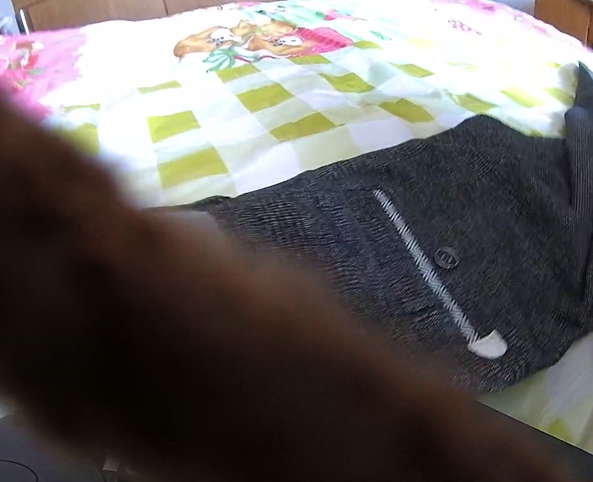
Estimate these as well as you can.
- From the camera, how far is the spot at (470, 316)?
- approx. 185 mm
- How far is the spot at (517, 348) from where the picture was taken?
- approx. 169 mm
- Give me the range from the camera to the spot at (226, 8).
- approx. 934 mm
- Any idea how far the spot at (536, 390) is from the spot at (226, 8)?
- approx. 1119 mm
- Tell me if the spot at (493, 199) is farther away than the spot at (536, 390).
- yep
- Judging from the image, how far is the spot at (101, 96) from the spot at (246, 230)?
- approx. 402 mm
